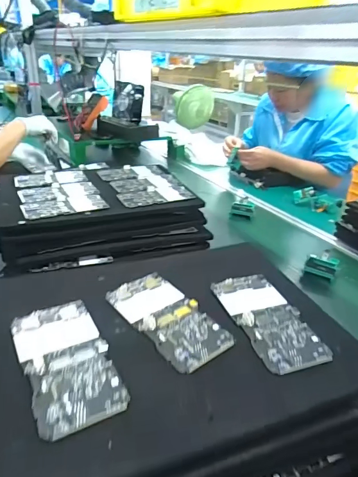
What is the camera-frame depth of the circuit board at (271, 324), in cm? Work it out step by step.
Edge pixels: (231, 277), (305, 369)
Actual size across the view ≈ 11.7 cm
Apparent size = √((305 - 231)² + (369 - 277)²) = 118 px
Focal length ≈ 370 px
Depth = focal length · actual size / apparent size = 370 · 11.7 / 118 = 36.7 cm
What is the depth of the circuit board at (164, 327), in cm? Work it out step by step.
Edge pixels: (131, 281), (210, 361)
Actual size across the view ≈ 11.1 cm
Apparent size = √((210 - 131)² + (361 - 281)²) = 112 px
Depth = focal length · actual size / apparent size = 370 · 11.1 / 112 = 36.7 cm
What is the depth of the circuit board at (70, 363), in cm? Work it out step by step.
Edge pixels: (36, 310), (86, 428)
Actual size across the view ≈ 10.7 cm
Apparent size = √((86 - 36)² + (428 - 310)²) = 128 px
Depth = focal length · actual size / apparent size = 370 · 10.7 / 128 = 30.9 cm
